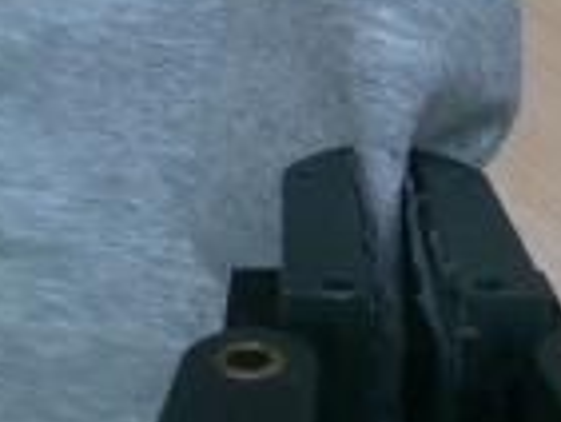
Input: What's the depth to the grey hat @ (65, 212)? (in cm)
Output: 18.3cm
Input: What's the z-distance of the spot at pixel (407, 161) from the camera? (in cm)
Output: 10.6cm
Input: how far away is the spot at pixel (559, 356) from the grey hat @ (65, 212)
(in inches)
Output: 5.2in
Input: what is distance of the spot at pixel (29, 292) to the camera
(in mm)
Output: 179mm
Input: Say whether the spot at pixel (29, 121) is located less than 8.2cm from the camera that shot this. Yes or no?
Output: no
